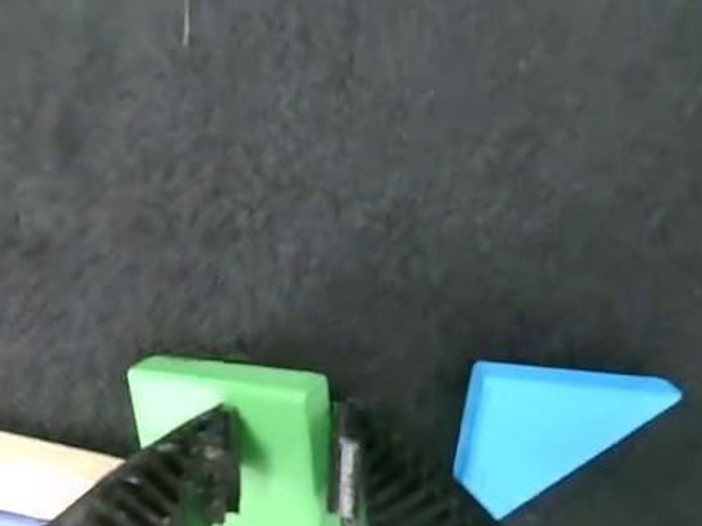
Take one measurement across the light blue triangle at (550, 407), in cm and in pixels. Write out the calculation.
Physical size ≈ 2.1 cm
Edge pixels: (522, 364), (586, 462)
Size in the image = √((586 - 522)² + (462 - 364)²) = 117 px
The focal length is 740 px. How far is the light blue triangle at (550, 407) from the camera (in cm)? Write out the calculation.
Distance from the camera = focal length · physical size / size in the image = 740 · 2.1 / 117 = 13.3 cm
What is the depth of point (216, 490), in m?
0.115
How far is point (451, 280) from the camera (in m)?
0.127
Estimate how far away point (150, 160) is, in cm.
12.0
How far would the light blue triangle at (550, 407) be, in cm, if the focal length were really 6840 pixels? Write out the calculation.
Distance from the camera = focal length · physical size / size in the image = 6840 · 2.1 / 117 = 122.8 cm
